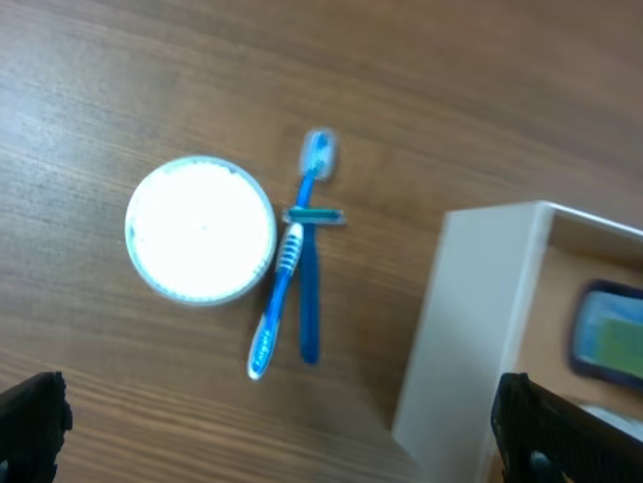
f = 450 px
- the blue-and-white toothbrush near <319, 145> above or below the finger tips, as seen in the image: above
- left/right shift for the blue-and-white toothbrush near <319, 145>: 2.5 centimetres right
